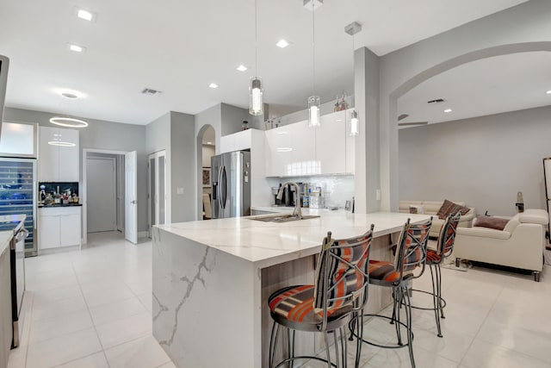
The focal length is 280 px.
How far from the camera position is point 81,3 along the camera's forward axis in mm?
2314

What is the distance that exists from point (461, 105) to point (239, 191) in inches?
192

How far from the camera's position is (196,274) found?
5.47 feet

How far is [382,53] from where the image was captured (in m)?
3.19

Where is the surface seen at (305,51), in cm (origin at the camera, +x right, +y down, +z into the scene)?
(34, -153, 318)

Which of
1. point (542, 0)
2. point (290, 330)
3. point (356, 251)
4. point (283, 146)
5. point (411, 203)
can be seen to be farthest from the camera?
point (411, 203)

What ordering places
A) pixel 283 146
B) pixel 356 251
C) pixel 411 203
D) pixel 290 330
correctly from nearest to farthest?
1. pixel 356 251
2. pixel 290 330
3. pixel 283 146
4. pixel 411 203

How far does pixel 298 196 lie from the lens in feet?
8.52

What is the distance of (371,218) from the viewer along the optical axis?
8.73 feet

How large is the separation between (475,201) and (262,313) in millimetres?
7191

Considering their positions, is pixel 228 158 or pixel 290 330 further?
pixel 228 158

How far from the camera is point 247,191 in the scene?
441 centimetres

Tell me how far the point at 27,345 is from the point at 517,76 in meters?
6.56

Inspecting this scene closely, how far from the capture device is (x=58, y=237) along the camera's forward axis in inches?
207

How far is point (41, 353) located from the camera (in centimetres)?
208

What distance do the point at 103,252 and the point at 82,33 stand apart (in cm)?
408

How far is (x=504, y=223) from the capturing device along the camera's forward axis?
160 inches

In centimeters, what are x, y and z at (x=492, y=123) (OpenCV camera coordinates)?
(514, -143, 654)

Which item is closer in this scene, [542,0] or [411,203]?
[542,0]

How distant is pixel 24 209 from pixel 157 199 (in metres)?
2.22

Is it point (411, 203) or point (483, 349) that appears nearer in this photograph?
point (483, 349)

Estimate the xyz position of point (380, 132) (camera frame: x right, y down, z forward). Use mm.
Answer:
(1252, -613, 3271)

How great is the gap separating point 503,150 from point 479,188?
99cm
